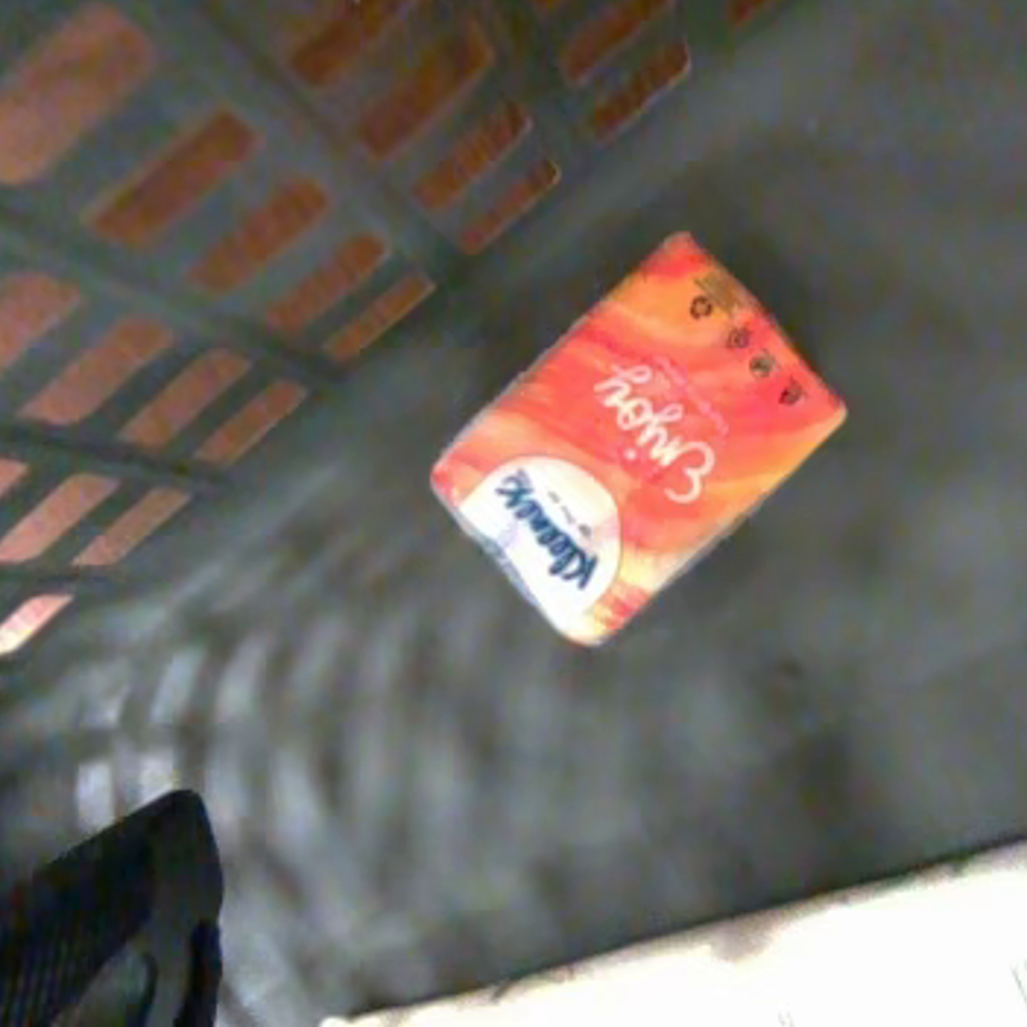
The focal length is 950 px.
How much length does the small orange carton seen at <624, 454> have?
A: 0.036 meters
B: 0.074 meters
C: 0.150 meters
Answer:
B
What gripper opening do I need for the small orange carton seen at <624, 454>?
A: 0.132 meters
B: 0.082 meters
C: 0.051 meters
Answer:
C
